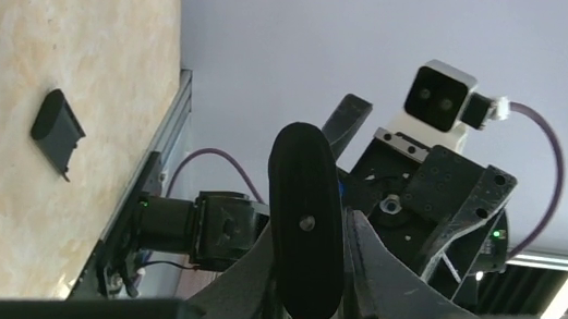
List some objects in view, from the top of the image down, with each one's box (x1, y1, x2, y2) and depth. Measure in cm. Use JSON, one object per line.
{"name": "black plastic part", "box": [31, 89, 85, 181], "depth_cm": 31.0}
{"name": "black plastic part", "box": [460, 93, 494, 130], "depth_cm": 34.0}

